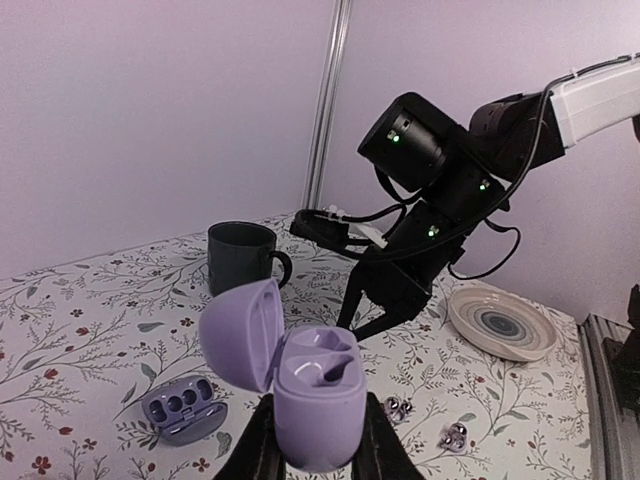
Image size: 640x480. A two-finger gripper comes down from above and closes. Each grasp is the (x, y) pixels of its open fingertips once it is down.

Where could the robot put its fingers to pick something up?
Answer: [[149, 436], [220, 396]]

